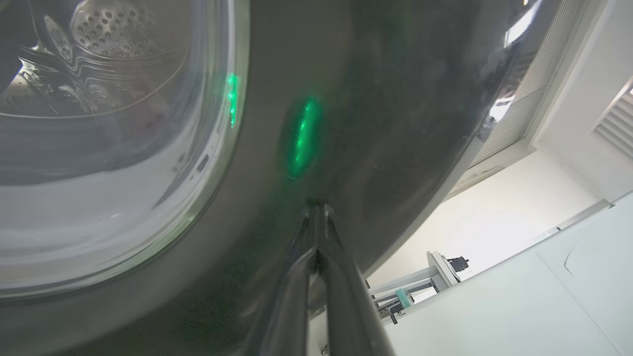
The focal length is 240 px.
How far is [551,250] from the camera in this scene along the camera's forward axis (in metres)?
1.04
